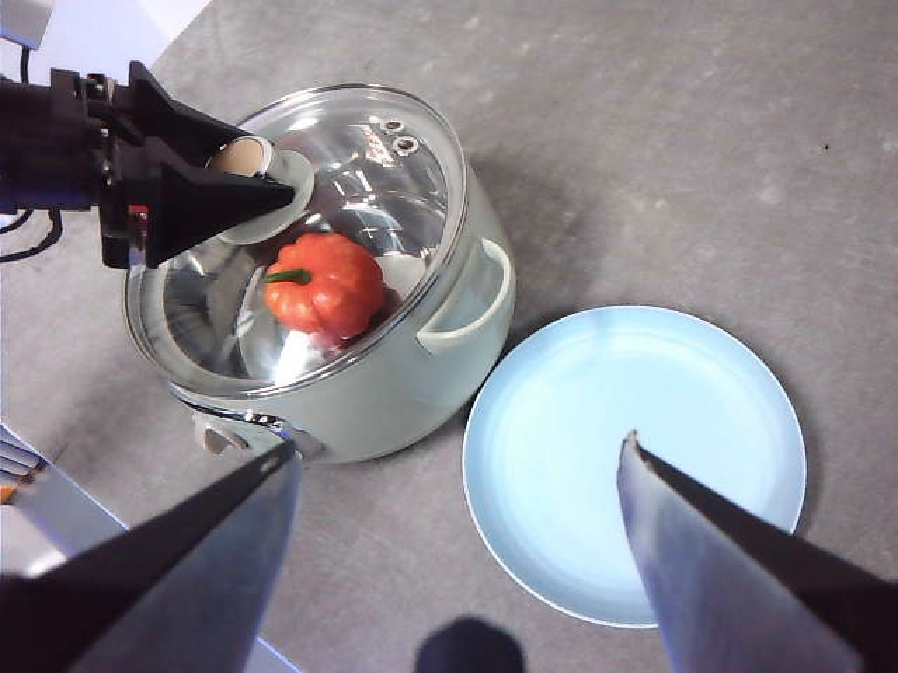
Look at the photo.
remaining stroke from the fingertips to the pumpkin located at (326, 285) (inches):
10.9
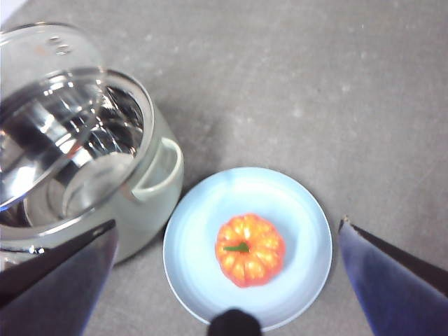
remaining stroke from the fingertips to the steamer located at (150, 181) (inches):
7.6
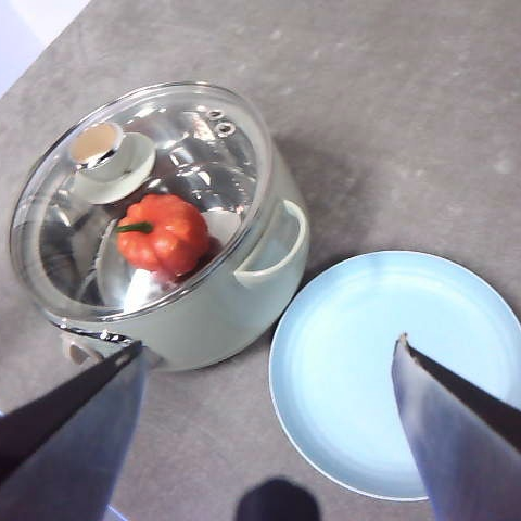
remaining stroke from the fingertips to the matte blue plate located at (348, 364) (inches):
9.5
